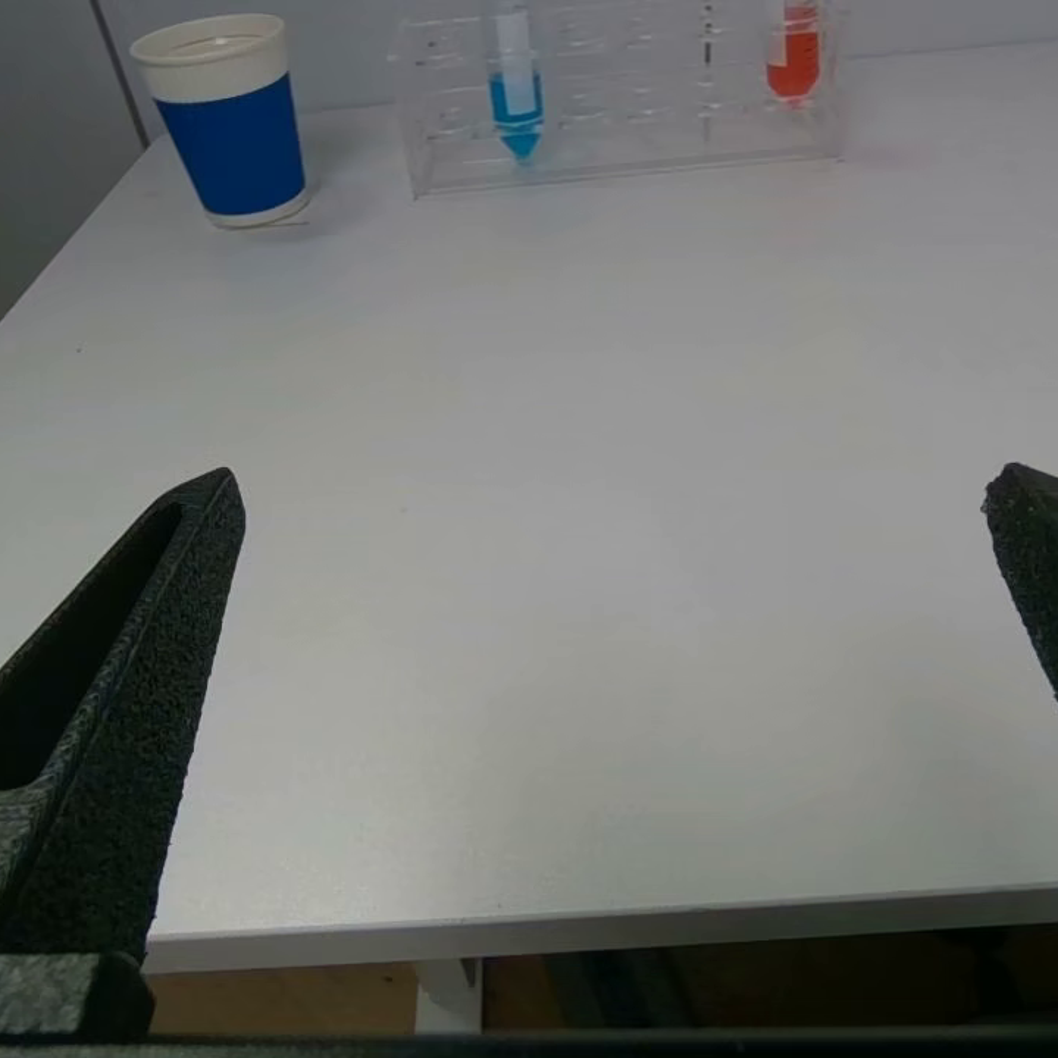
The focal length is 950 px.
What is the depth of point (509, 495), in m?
0.331
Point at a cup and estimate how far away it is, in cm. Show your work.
Pixel: (213, 60)
Edge pixels: (169, 130), (294, 112)
Apparent span = √((294 - 169)² + (130 - 112)²) = 126 px
Physical span ≈ 6.5 cm
Distance from the camera = focal length · physical span / apparent span = 950 · 6.5 / 126 = 49.0 cm
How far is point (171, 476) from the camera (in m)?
0.360
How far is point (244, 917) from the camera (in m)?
0.223
